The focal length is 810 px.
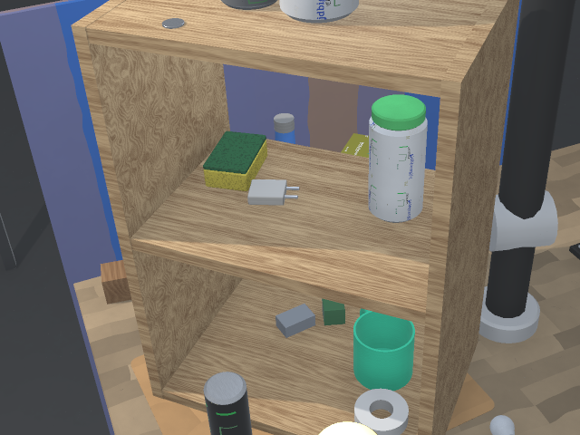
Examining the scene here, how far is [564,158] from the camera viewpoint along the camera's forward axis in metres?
1.62

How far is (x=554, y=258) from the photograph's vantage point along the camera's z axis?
4.502ft

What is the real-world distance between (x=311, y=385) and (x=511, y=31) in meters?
0.55

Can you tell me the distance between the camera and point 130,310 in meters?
1.32

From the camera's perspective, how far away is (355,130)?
5.847ft

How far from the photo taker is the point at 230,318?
126.8 centimetres

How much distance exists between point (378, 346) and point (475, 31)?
558 mm

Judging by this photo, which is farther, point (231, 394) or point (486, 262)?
point (486, 262)

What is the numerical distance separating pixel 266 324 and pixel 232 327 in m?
0.05

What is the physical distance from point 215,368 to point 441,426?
0.34 meters

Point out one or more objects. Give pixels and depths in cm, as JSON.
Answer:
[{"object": "cube", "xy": [115, 282], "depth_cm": 131.4}, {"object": "mug", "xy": [382, 362], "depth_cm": 109.9}, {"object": "block", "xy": [333, 313], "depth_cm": 122.9}]

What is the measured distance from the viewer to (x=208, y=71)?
1091mm

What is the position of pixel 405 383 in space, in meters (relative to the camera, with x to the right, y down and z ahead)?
(0.162, 0.233, 1.140)

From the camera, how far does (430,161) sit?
6.285 ft

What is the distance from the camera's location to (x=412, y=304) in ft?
2.87

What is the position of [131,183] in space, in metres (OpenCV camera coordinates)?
(-0.189, -0.041, 0.972)

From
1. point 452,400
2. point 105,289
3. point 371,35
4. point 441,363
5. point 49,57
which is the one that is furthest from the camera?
point 49,57

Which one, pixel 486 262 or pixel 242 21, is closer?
pixel 242 21
